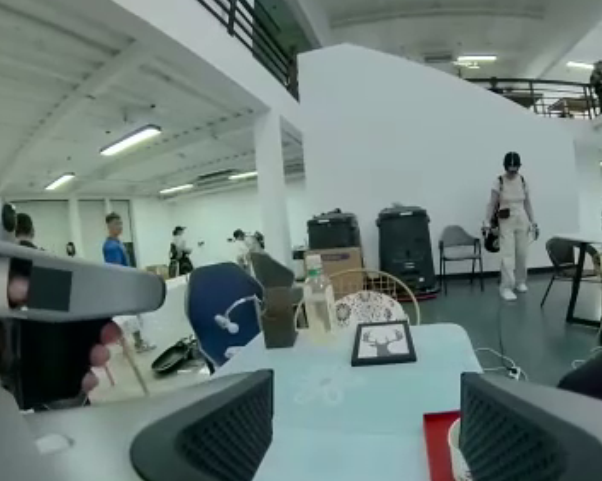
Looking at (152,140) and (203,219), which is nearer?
(152,140)

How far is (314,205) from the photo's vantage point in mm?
3478

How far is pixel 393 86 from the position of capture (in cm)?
298.1

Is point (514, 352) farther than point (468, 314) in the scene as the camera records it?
No

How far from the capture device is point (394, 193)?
3073 millimetres

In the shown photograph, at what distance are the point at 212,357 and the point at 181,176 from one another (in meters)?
5.078

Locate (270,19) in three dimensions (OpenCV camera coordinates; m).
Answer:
(-0.771, -4.032, 4.033)

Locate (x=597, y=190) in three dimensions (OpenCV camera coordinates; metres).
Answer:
(5.210, -1.016, 2.667)

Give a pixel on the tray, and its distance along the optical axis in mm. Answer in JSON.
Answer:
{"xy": [437, 478], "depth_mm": 216}

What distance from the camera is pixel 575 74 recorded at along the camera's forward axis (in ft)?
8.911

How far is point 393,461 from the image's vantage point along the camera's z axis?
26.9 centimetres

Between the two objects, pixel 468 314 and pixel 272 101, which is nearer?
pixel 468 314

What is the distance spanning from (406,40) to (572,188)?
15.612ft

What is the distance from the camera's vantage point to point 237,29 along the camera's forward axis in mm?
2450

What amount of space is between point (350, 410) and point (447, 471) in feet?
0.657

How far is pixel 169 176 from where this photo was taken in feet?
17.889

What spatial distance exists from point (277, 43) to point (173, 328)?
4145mm

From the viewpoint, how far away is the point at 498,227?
2139mm
